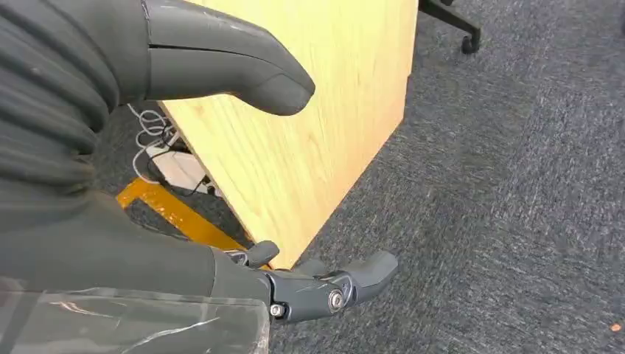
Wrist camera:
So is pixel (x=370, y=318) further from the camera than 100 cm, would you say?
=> no
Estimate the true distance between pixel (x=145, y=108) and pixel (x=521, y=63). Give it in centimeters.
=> 125.2
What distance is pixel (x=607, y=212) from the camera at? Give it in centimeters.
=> 69.8
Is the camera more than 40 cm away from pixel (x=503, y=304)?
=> yes
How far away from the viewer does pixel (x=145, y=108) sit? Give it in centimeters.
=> 108.9
